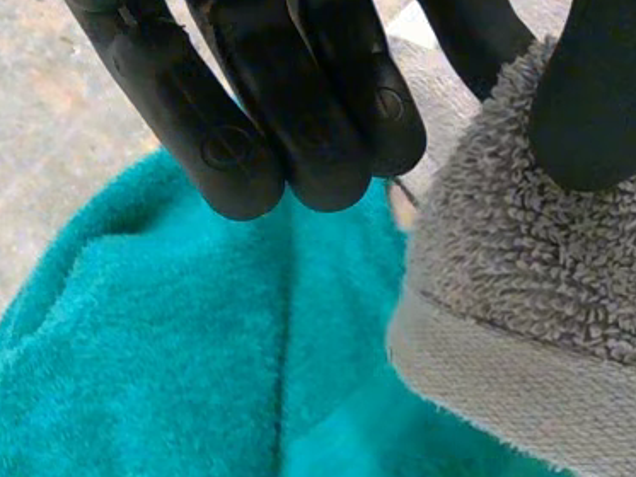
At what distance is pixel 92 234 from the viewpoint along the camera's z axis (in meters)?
0.31

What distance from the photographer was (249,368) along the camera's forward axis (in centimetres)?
25.0

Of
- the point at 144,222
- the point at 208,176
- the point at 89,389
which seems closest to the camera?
the point at 208,176

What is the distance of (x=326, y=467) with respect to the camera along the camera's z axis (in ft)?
0.76

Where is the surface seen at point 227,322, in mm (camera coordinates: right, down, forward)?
(-33, 31, 254)

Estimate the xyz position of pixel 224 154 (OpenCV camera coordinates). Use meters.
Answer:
(-0.016, -0.015, 0.118)

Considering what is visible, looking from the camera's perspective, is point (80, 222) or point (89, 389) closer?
point (89, 389)

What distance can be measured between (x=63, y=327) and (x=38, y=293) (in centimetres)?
6.4

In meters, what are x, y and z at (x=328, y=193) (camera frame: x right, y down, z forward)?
(0.002, -0.008, 0.126)

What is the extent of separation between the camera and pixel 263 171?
0.12 m

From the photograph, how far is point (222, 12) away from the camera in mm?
123

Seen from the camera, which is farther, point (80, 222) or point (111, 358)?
point (80, 222)

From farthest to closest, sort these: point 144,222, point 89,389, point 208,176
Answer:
point 144,222 → point 89,389 → point 208,176

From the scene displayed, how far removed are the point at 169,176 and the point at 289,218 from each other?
5.6cm

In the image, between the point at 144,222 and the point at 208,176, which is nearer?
the point at 208,176

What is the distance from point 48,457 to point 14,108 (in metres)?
0.38

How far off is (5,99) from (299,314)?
1.214 ft

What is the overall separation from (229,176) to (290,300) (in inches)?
6.86

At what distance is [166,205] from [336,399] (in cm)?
11.5

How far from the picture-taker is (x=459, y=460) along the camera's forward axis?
0.20 meters

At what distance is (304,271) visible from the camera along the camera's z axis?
0.30 metres

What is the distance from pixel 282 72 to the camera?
0.12 m

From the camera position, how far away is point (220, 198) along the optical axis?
121mm
